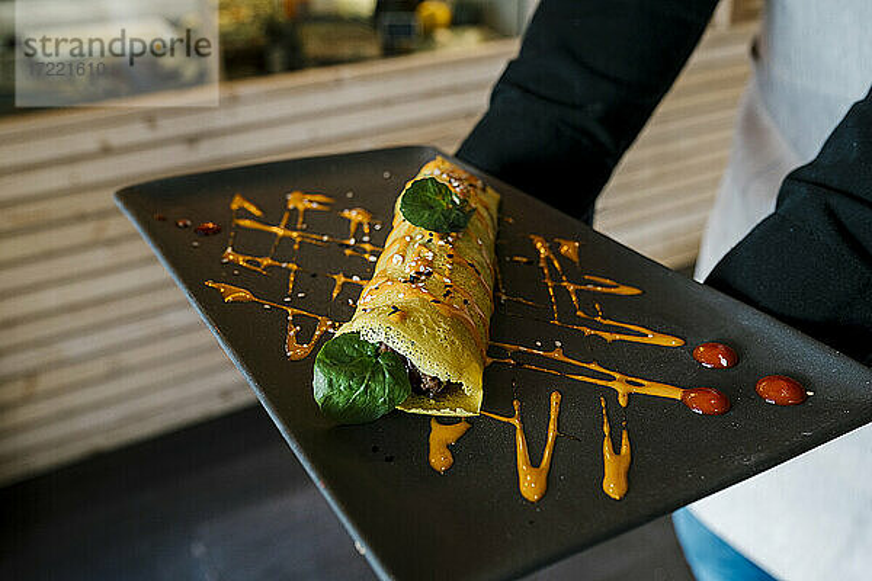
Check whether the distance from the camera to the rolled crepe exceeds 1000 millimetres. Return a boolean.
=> false
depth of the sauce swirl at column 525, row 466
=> 505 millimetres
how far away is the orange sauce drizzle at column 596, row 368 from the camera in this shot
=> 560 millimetres
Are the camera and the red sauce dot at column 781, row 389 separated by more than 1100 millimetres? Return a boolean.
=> false
